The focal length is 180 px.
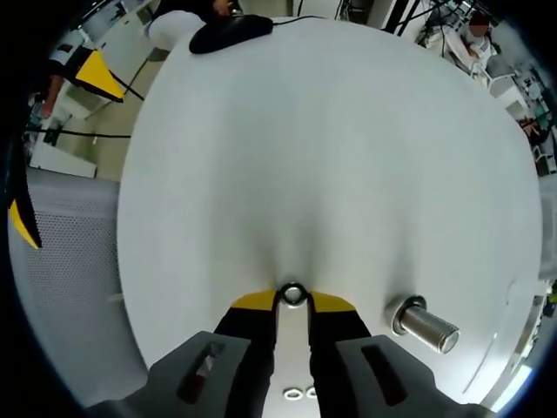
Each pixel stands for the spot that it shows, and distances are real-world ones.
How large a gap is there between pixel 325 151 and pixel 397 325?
14.2 cm

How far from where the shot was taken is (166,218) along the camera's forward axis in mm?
128

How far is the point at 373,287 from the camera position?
120 millimetres

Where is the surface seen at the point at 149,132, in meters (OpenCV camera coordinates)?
(-0.137, -0.081, 0.137)

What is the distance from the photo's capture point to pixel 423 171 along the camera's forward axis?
0.128m

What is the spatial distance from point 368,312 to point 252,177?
0.441 ft

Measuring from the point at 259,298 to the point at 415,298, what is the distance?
115 mm

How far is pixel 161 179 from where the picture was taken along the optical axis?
13.1cm

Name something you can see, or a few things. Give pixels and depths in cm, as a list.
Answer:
- large upright bolt (423, 324): 7.8 cm
- small washer (294, 293): 11.9 cm
- white table (331, 131): 13.2 cm

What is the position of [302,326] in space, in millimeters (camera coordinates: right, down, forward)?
(13, 83, 118)

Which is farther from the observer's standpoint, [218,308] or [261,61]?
[261,61]

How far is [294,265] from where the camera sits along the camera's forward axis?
0.123 meters

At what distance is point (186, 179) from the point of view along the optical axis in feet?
0.427

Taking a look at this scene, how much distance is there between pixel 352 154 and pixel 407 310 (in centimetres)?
12.6

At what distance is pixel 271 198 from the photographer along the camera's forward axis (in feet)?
0.418

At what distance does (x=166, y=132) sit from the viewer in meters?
0.136
